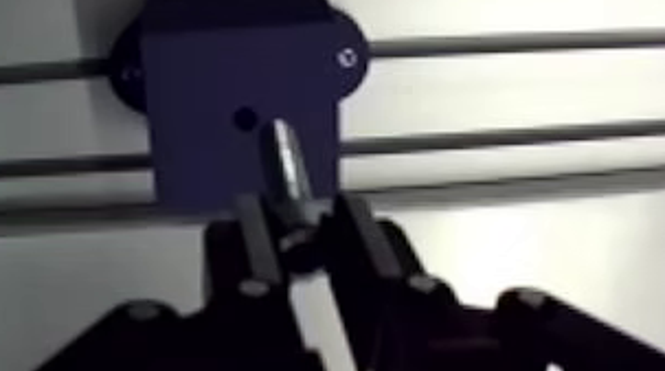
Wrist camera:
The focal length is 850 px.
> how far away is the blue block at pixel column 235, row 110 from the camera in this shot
Roughly 31.8 centimetres
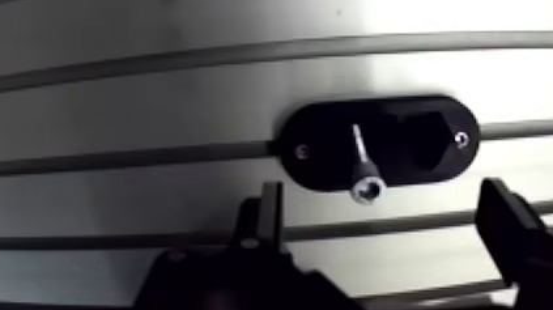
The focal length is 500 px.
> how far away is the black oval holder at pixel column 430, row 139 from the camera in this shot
Roughly 23.9 centimetres
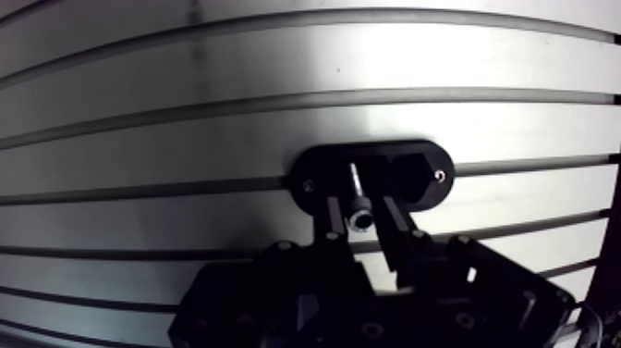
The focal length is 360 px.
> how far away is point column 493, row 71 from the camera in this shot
Roughly 19.7 centimetres
